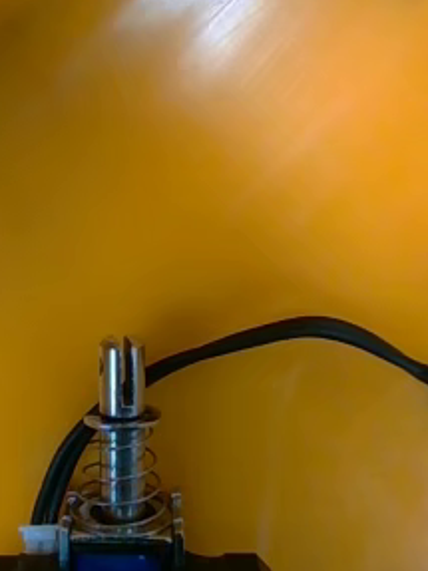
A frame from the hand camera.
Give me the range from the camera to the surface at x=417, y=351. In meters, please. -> Approx. 0.111 m.
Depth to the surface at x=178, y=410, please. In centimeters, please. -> Approx. 11.1 cm.
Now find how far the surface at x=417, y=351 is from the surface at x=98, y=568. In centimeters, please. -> Approx. 5.1 cm.
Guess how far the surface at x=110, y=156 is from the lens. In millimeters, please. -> Approx. 102 mm.
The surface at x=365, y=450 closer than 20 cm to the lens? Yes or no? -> Yes.
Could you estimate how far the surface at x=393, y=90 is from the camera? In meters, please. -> Approx. 0.103 m.
